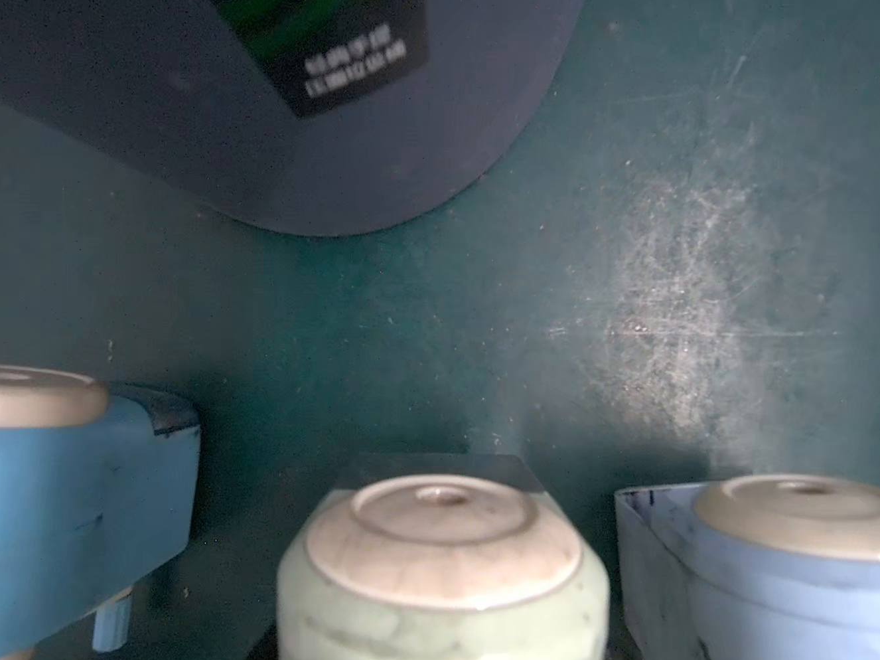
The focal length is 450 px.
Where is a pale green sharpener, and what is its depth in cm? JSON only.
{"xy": [440, 621], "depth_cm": 5.8}
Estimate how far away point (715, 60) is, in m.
0.163
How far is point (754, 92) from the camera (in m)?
0.162
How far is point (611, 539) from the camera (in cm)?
17.0
